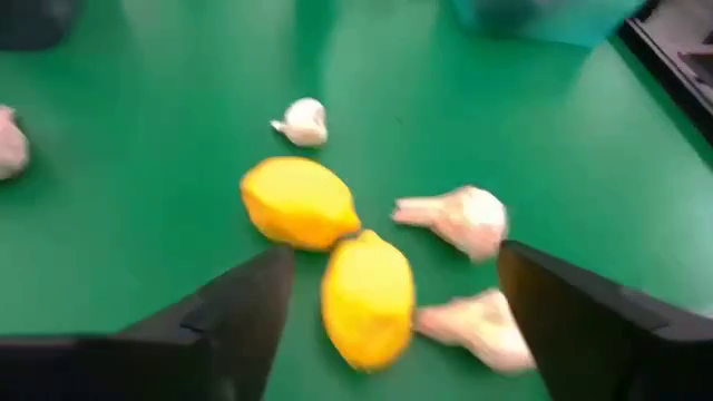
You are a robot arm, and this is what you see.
What's the range from the camera to the spot at x=240, y=96? A rough figure will do. Spell it out. Answer: Thirty-one centimetres
What's the range from the camera to the spot at x=467, y=47? A rough figure will do. Spell it out. Answer: Forty centimetres
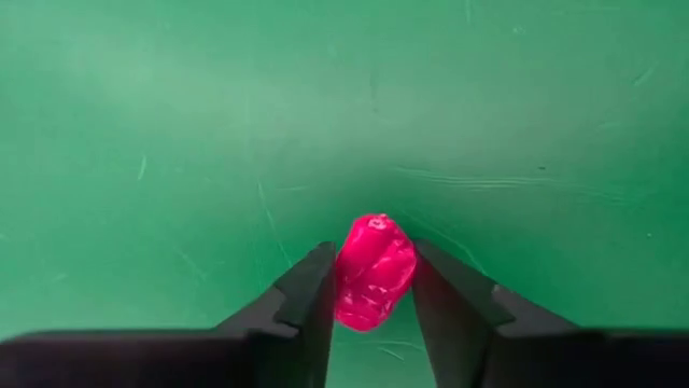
What's the range from the camera to the spot at x=375, y=362? A rough figure will do. Spell it out. Answer: Thirteen centimetres
What's the range from the camera to the spot at x=221, y=41? A rough figure will do. Spell it out. Answer: Thirteen centimetres
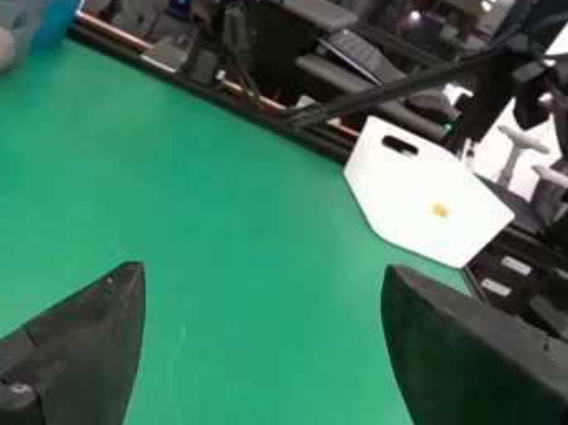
What's the range from the camera to the spot at x=30, y=247? A rough figure will do. Spell it out. Answer: Thirty-two centimetres
What's the range from the camera to the spot at x=191, y=275? A rough figure will do. Spell it out. Answer: Thirty-eight centimetres
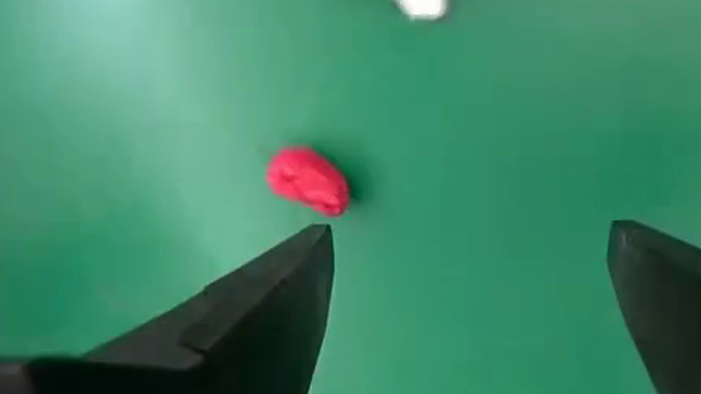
What's the range from the camera to the spot at x=698, y=296? A rough figure will do. Spell it out. Answer: Seven centimetres
What's the range from the camera to the spot at x=348, y=248? A rough figure will do. Spell it out. Answer: Twenty-seven centimetres
